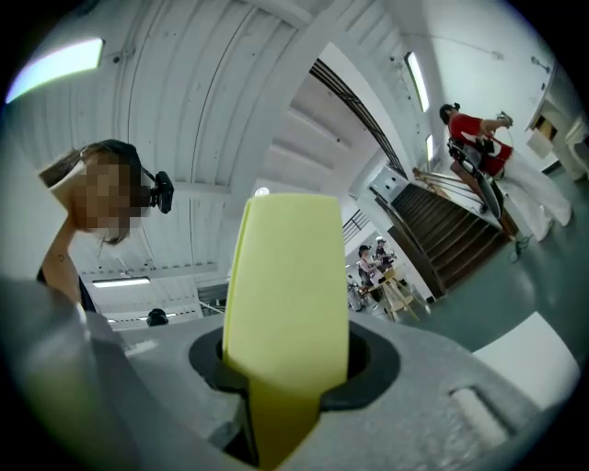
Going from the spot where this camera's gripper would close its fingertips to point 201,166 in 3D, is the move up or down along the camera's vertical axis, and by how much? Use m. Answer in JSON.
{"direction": "up", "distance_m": 0.856}

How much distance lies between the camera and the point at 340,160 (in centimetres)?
697.0

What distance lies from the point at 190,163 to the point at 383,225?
2850 millimetres

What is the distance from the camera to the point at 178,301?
11.003 ft

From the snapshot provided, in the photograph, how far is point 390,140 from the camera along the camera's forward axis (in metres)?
2.324

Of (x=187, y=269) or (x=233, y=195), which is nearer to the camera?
(x=233, y=195)

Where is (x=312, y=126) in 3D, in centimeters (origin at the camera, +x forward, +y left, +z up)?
(476.6, -63.7, 446.6)

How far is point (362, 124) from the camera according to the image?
545.4 cm

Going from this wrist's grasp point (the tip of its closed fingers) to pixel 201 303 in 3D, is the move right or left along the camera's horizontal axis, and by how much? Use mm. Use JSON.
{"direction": "left", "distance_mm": 967}

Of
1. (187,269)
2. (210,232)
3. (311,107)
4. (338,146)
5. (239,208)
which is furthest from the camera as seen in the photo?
(338,146)

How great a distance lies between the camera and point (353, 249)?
6.720 metres

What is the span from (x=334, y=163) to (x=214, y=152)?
7.179m

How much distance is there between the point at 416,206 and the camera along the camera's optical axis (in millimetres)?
3352

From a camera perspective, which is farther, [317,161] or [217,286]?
[317,161]

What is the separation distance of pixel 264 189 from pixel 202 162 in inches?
140.12

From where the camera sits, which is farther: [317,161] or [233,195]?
[317,161]

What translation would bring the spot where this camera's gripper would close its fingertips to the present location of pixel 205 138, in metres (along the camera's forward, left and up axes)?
(1.008, 0.936, 1.072)

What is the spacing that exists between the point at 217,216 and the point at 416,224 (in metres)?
4.440

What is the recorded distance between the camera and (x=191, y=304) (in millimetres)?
3585

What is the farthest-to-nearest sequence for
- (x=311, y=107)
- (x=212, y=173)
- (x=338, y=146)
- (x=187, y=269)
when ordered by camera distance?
(x=338, y=146), (x=311, y=107), (x=187, y=269), (x=212, y=173)

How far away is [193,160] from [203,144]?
0.211m

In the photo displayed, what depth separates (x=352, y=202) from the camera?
22.536ft

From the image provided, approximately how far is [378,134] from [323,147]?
3.557m

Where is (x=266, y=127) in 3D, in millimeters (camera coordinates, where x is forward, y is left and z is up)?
(1120, 290, 1048)

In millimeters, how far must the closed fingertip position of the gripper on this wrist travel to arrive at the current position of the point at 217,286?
1745

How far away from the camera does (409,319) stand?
1559 millimetres

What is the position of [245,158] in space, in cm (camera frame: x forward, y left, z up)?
(131.4, 54.5, 82.6)
